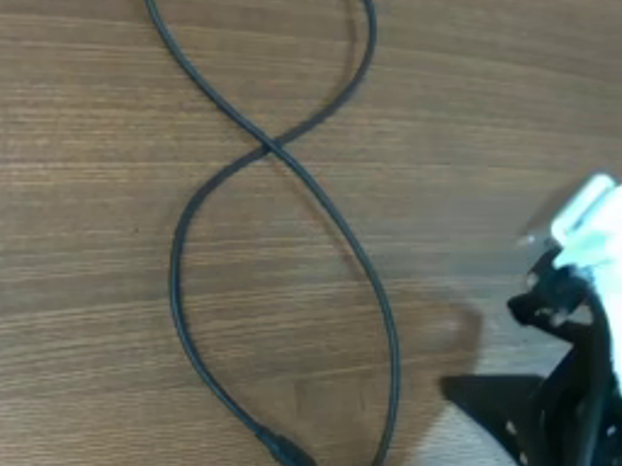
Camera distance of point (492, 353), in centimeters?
44.0 centimeters
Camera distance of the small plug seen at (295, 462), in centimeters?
36.7 centimeters
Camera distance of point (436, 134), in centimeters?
46.3 centimeters
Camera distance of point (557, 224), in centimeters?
31.0 centimeters
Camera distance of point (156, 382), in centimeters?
35.2 centimeters
